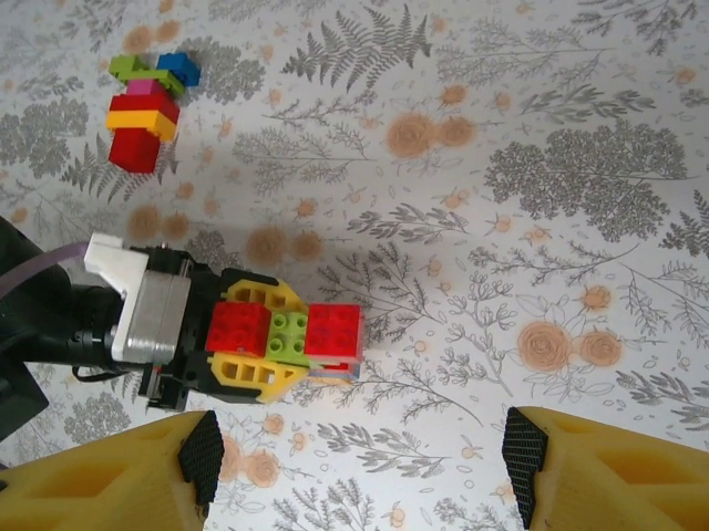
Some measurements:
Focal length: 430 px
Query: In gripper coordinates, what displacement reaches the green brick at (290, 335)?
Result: left 1.7 inches, down 3.5 inches and forward 6.5 inches
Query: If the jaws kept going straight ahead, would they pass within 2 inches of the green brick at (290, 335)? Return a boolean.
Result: false
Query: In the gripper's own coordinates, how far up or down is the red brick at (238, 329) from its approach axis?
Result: down 3.1 inches
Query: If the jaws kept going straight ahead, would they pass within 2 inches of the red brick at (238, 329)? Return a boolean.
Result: false
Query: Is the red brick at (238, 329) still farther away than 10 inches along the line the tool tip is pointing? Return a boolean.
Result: false
